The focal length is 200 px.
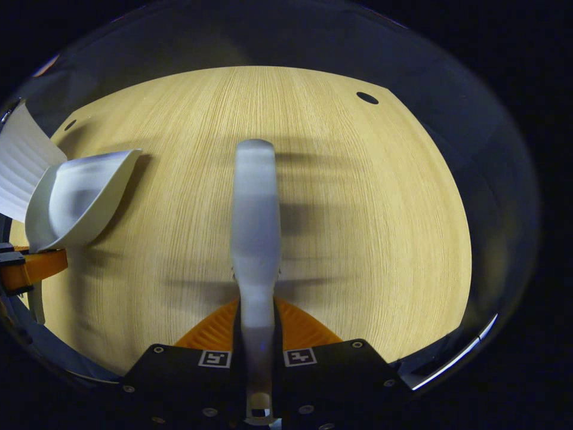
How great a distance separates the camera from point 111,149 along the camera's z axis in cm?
19.2

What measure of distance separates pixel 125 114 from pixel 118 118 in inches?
0.72

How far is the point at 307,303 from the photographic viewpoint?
162mm

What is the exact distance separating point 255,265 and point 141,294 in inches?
5.53

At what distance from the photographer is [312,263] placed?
17.7cm

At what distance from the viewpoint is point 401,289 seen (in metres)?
0.180

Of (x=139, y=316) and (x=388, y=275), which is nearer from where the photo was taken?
(x=139, y=316)

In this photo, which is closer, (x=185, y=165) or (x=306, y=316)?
(x=306, y=316)

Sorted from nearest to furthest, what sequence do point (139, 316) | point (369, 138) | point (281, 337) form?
point (281, 337), point (139, 316), point (369, 138)

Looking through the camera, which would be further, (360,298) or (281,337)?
(360,298)

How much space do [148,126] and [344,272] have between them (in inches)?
13.94

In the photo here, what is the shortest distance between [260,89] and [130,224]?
1.045ft

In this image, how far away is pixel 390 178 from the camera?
23.2 cm

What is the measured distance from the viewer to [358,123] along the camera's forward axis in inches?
10.51

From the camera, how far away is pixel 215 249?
165 mm

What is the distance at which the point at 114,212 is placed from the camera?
0.157m

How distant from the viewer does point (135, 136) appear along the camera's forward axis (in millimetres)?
204

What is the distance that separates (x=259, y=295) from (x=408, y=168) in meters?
0.289

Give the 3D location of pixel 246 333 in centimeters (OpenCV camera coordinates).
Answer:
(-1.9, 7.7, 8.8)

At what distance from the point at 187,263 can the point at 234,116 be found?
0.755ft

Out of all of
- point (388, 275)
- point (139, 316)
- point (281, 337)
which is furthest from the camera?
point (388, 275)

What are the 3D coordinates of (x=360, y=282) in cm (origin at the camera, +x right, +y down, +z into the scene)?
(8.0, 7.7, 17.8)

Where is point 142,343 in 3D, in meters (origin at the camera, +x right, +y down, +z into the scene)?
(-0.141, 0.156, 0.113)
